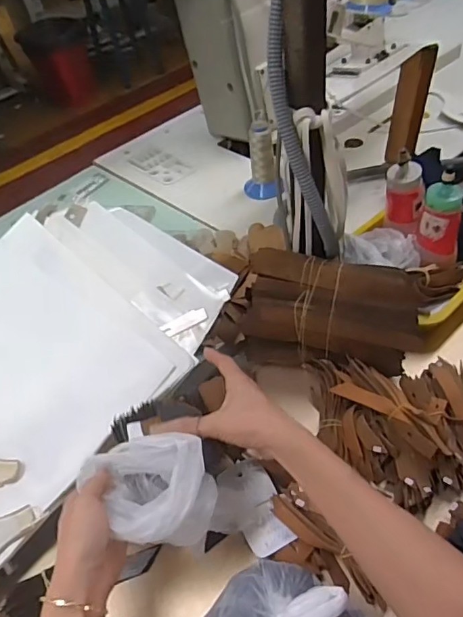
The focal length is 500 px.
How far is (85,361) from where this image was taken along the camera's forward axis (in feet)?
1.946

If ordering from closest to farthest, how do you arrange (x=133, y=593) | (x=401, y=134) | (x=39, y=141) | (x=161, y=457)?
(x=161, y=457)
(x=133, y=593)
(x=401, y=134)
(x=39, y=141)

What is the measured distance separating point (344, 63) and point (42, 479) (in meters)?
1.066

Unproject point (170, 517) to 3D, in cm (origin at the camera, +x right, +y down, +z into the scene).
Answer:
(-4.9, 16.7, 38.7)

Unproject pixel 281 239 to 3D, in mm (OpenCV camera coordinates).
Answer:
(70, -92, 704)

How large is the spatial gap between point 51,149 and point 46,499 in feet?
8.077

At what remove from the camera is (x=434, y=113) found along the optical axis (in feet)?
3.322

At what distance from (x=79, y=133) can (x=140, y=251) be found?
2.301m

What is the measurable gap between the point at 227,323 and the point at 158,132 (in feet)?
1.863

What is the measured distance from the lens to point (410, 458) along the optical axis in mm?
498

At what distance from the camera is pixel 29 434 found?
55.7 centimetres

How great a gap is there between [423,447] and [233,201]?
0.540 metres

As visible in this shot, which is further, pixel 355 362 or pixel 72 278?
pixel 72 278

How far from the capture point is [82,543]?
38.9 centimetres

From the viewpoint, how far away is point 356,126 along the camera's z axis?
3.331 ft

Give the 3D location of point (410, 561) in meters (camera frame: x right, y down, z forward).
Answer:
(0.126, 0.179, 0.334)

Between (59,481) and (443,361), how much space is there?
463 millimetres

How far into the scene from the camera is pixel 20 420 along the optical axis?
0.568m

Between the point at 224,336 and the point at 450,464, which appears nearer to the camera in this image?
the point at 450,464

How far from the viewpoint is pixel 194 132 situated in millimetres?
1071

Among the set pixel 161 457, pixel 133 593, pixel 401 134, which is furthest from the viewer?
pixel 401 134

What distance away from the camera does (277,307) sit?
0.573m

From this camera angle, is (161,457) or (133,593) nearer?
(161,457)
